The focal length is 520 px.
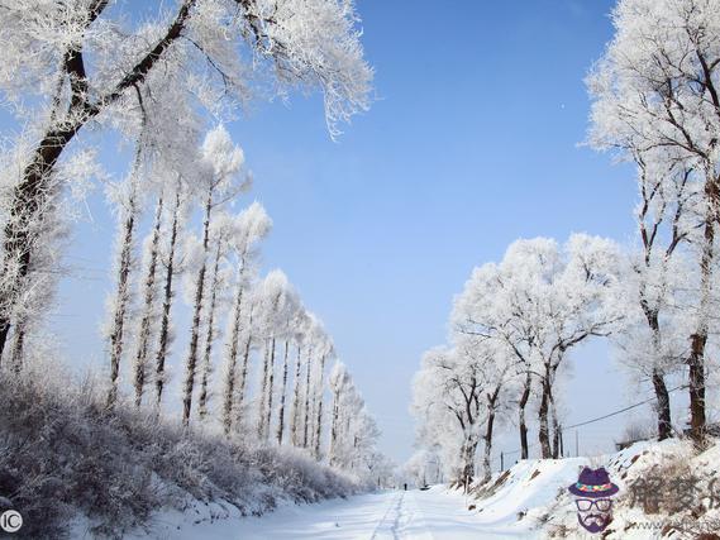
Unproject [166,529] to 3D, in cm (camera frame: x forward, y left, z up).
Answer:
(770, 281, -377)

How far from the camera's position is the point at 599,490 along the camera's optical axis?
587cm

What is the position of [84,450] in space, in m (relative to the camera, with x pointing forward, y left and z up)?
(7.42, 3.84, -2.52)

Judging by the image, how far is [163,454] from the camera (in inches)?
402

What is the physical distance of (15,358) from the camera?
8016 mm

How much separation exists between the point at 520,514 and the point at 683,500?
7.54 meters

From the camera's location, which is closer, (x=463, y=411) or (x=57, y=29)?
(x=57, y=29)

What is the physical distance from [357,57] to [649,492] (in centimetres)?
811

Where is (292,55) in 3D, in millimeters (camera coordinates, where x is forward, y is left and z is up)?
(7895, 1003, 3227)

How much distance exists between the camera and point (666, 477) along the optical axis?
854 cm

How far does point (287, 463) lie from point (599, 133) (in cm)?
1623

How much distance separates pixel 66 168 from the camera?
7.16 m

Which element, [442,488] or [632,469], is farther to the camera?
[442,488]

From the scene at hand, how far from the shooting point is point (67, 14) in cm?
682

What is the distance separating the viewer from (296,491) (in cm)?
1896

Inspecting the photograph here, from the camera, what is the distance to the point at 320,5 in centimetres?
765

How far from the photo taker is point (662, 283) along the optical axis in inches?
537

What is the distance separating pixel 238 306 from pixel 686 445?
75.8ft

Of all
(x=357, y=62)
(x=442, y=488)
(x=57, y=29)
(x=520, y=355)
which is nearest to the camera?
(x=57, y=29)

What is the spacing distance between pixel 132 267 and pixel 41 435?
12.9 m

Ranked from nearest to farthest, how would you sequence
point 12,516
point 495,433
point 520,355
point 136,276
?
point 12,516 < point 136,276 < point 520,355 < point 495,433

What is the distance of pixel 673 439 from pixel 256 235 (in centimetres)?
2165
